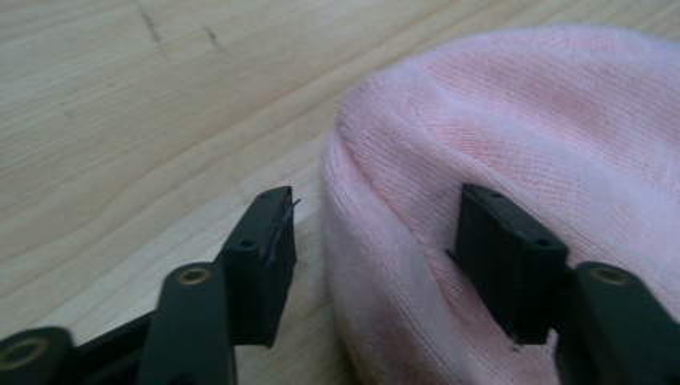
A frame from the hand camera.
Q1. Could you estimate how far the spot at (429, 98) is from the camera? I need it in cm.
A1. I'd estimate 11.8 cm.

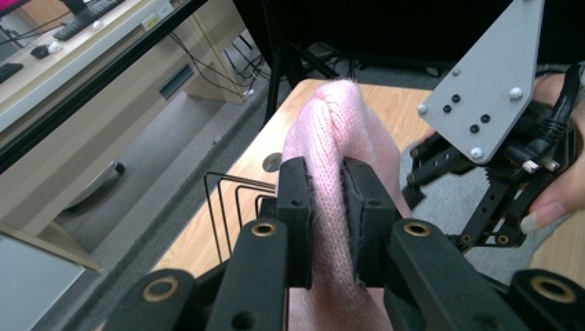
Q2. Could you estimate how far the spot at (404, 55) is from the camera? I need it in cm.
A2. I'd estimate 145.5 cm.

